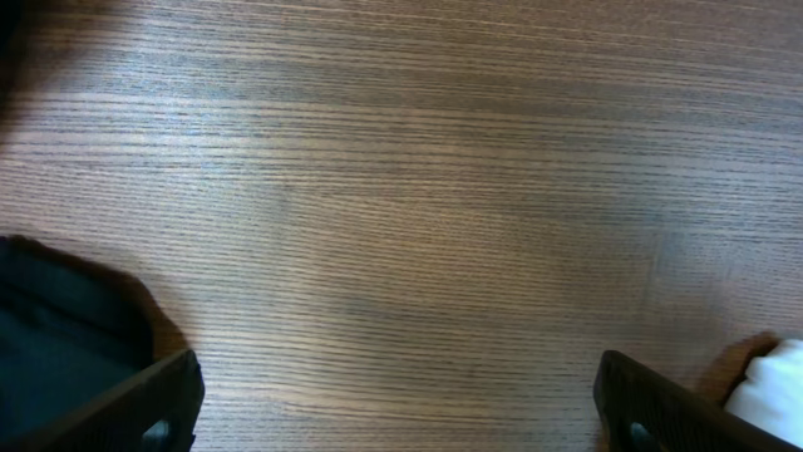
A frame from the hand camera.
Determine how far the end effector tips are from the white garment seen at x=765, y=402. Use inches. Return JSON. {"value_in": 8.2}
